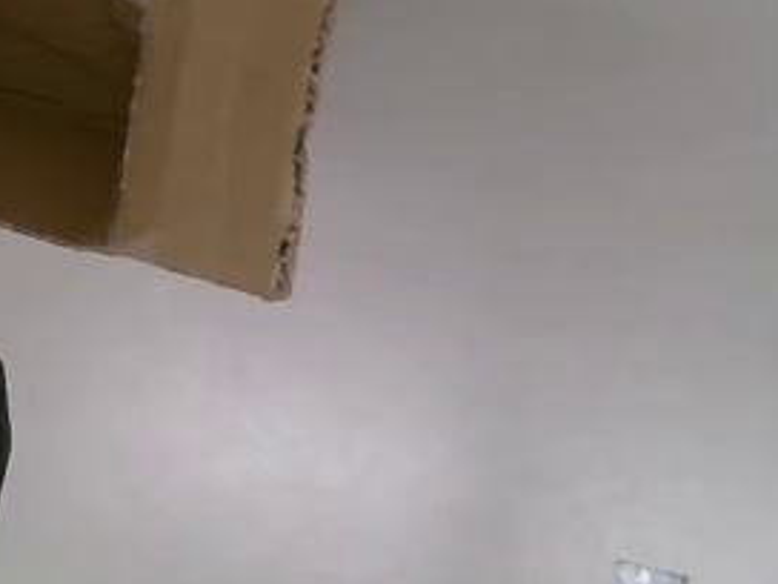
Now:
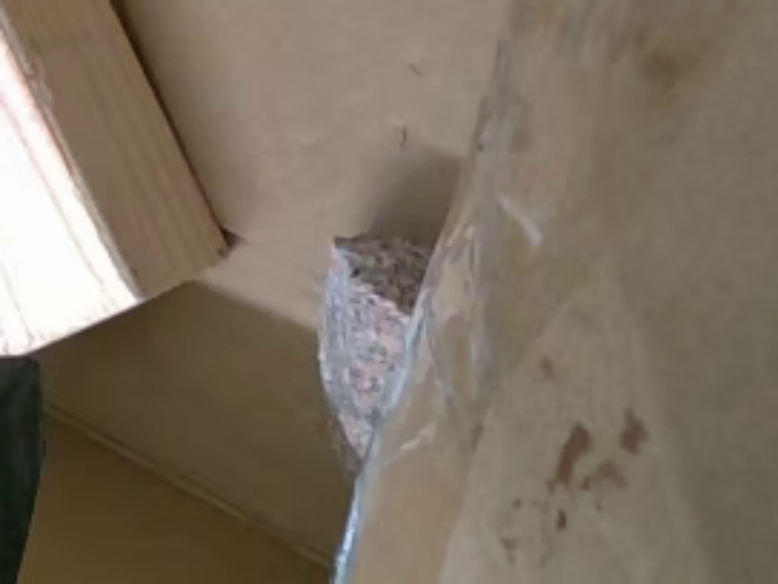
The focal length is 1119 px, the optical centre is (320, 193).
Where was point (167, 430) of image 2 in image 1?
out of view
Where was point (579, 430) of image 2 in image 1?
out of view
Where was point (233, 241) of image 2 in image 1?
out of view
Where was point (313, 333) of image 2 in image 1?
out of view
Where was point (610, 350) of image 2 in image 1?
out of view
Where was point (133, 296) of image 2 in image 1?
out of view
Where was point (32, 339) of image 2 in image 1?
out of view
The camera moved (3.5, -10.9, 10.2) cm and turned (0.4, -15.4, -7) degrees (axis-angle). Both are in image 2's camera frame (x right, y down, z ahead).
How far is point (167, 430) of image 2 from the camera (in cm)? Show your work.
Same point in image 1: out of view, so can't triangulate
Estimated depth ≈ 27.9 cm
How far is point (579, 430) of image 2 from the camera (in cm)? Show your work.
Same point in image 1: out of view, so can't triangulate
Estimated depth ≈ 8.8 cm
